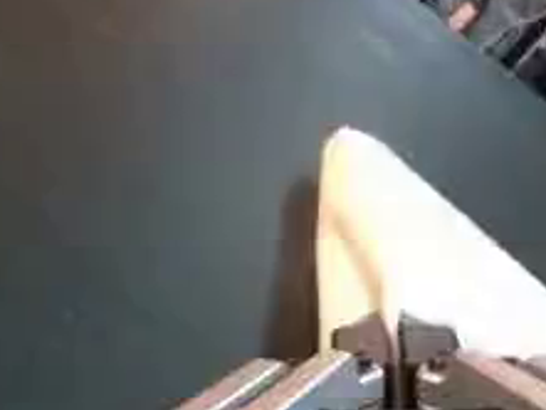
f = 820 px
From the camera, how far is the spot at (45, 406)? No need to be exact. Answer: 17 centimeters
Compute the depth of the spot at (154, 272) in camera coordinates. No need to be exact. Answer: 22 centimeters
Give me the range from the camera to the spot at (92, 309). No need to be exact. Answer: 20 centimeters
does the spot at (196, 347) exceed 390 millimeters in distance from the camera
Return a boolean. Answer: false
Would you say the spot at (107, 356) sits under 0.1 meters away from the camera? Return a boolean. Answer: false
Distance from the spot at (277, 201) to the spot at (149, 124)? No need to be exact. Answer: 5 centimeters
